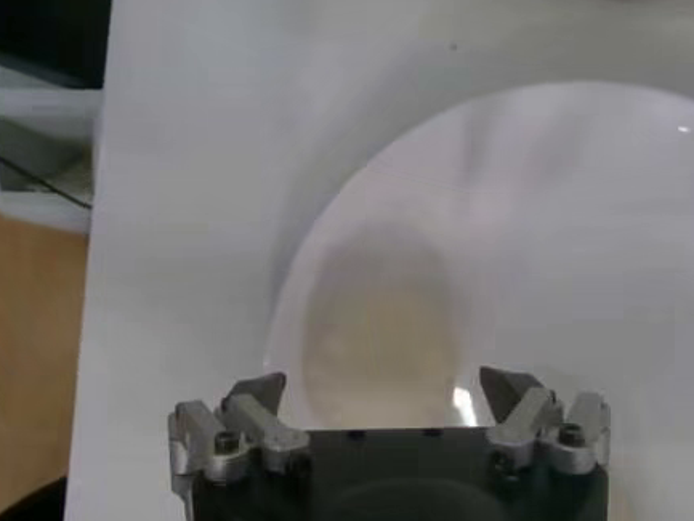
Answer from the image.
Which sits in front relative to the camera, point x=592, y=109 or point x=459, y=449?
Point x=459, y=449, by the look of it.
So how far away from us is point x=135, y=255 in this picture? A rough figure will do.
It's 31 centimeters away.
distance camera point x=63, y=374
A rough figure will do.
Depth: 110 centimeters.
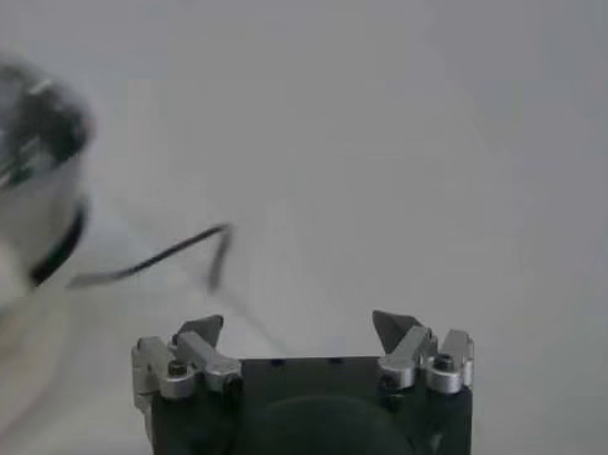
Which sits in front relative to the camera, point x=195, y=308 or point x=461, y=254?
Point x=461, y=254, by the look of it.
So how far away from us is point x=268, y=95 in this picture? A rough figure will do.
It's 42 centimeters away.
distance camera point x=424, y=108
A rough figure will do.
Depth: 33 centimeters.
